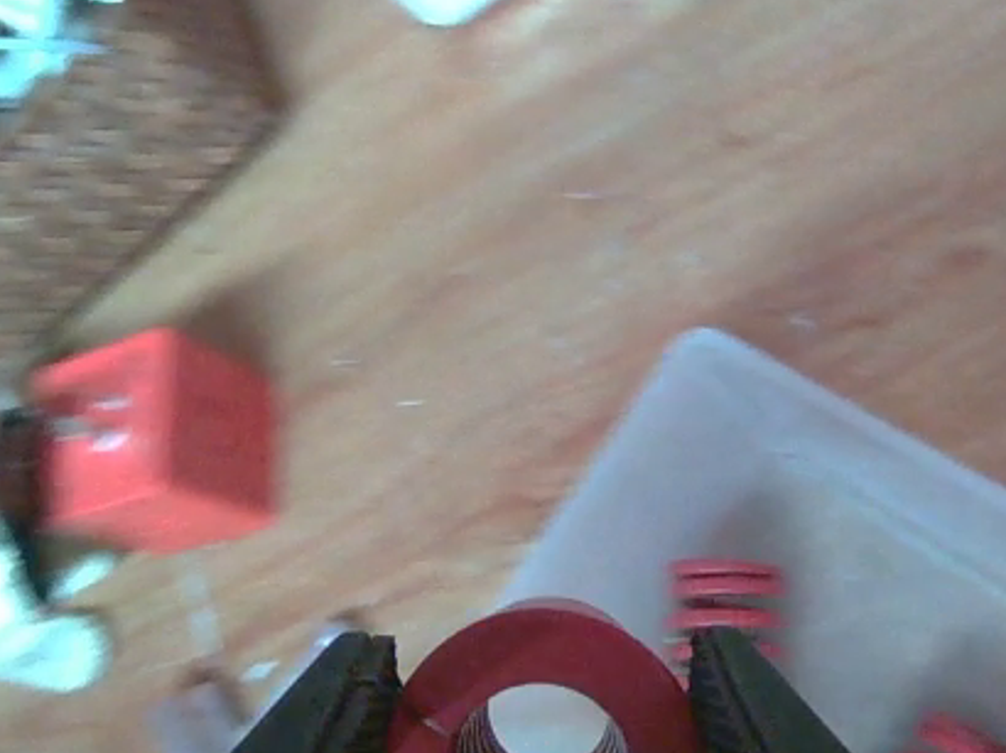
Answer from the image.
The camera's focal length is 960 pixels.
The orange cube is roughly 7.3 cm across.
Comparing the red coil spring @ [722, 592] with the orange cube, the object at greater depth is the orange cube.
